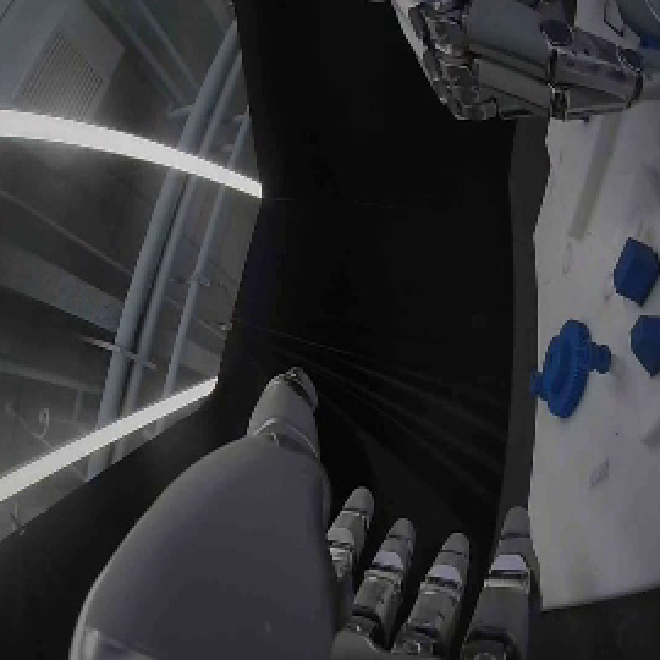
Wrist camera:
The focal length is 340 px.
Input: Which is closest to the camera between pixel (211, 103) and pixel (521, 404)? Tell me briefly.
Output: Comparing how far pixel (211, 103) and pixel (521, 404) are from the camera, the nearer is pixel (521, 404).
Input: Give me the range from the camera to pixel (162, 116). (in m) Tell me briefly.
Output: The camera sees pixel (162, 116) at a depth of 2.49 m.
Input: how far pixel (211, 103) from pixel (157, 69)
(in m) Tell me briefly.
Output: The estimated distance from pixel (157, 69) to pixel (211, 103) is 0.54 m.
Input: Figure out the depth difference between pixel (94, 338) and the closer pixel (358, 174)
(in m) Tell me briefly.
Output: Relative to the camera, pixel (94, 338) is deeper than pixel (358, 174) by 0.65 m.
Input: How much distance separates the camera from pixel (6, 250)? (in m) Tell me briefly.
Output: From where the picture was taken, pixel (6, 250) is about 1.48 m away.
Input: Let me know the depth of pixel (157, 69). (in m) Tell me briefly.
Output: Seen from the camera, pixel (157, 69) lies at a depth of 2.26 m.
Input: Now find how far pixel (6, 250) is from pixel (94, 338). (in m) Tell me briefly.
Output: Measured point to point, pixel (94, 338) and pixel (6, 250) are 0.94 m apart.
